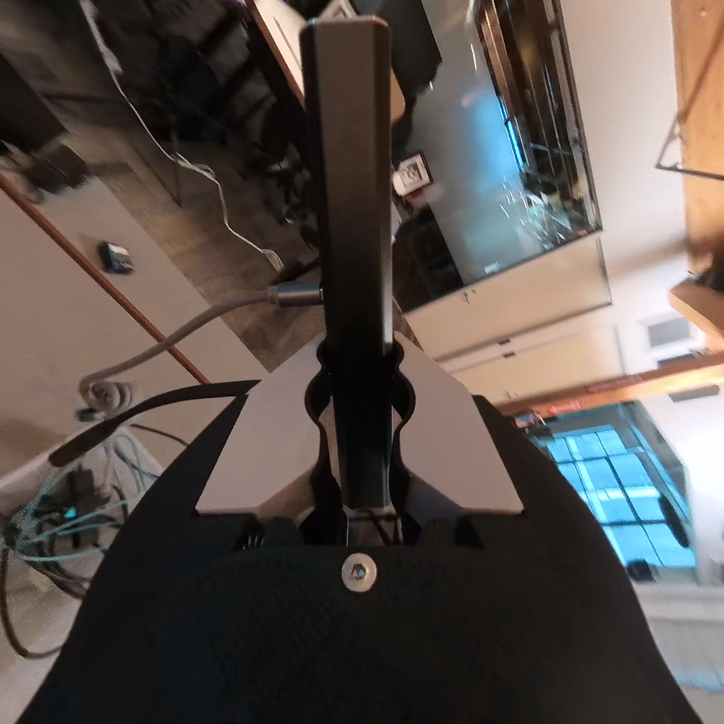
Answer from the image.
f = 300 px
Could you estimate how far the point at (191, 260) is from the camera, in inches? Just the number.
64.3
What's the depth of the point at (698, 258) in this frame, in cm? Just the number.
313.5
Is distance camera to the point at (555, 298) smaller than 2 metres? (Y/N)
N
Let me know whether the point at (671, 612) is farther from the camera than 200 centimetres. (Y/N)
Y
